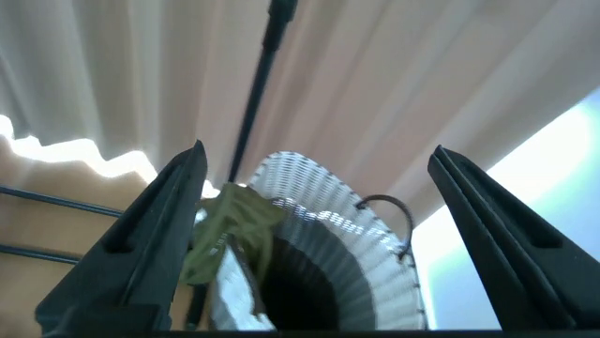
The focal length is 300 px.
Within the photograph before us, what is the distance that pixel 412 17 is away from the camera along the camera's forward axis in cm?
66.0

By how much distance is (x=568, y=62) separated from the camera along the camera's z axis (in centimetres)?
62.7

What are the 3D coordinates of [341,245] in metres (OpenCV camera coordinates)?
(0.100, 0.177, 0.709)

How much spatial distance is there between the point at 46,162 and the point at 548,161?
137.5 centimetres

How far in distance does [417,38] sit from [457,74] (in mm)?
127

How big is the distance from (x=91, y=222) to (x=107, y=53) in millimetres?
459

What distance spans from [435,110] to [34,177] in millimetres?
1121

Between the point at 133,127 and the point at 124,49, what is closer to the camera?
the point at 124,49

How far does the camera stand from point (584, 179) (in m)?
0.68

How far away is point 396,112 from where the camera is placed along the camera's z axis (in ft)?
2.66

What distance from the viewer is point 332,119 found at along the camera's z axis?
88.0 centimetres

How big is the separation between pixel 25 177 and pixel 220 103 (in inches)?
23.28

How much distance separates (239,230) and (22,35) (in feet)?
2.23

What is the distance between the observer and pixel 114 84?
0.77 m

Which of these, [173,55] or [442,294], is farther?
[442,294]

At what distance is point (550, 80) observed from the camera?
0.66 meters

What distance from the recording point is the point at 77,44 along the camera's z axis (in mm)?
693

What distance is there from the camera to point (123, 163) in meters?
0.98

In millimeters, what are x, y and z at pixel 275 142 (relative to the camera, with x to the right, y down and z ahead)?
(-74, -84, 950)

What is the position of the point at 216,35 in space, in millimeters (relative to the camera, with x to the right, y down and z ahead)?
(-188, -305, 689)
